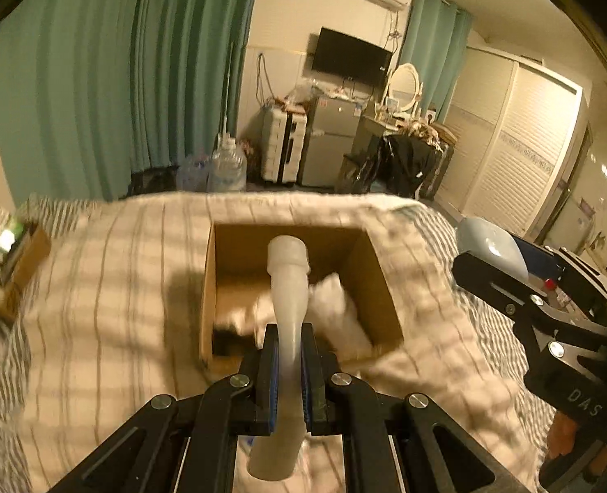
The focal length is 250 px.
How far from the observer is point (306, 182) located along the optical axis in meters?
2.10

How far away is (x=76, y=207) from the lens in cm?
41.8

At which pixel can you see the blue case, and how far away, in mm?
(490, 241), 105 mm

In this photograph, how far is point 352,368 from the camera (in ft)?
0.87

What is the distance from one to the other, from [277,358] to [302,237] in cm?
27.2

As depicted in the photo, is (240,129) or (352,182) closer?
(352,182)

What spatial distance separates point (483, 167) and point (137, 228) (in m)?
2.83

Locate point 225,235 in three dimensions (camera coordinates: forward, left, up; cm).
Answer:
(32.6, 10.4, 1.5)

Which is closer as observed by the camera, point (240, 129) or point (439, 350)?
point (439, 350)

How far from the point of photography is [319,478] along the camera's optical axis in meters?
0.20

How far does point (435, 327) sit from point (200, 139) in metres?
2.24

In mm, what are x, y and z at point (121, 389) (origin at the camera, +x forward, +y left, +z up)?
(179, 187, -145)

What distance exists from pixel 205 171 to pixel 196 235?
1.52 m

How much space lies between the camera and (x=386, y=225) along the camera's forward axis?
520mm

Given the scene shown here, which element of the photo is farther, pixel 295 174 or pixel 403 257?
pixel 295 174

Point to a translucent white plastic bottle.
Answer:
(287, 290)

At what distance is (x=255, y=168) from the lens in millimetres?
2021

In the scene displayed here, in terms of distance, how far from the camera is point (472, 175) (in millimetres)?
2166

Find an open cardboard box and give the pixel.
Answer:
(379,282)

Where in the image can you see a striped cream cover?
[112, 274]

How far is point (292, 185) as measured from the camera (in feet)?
6.87
